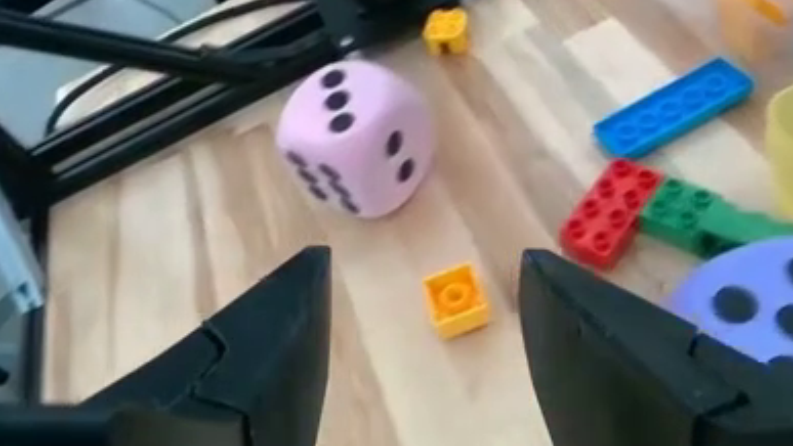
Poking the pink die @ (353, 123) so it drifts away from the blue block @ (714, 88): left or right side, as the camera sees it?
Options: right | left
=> right
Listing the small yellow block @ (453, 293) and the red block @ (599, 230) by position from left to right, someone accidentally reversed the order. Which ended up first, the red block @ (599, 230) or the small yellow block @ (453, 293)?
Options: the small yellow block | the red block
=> the red block
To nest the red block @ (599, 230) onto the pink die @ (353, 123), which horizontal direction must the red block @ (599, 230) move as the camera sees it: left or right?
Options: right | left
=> left
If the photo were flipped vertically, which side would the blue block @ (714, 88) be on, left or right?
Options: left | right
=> right
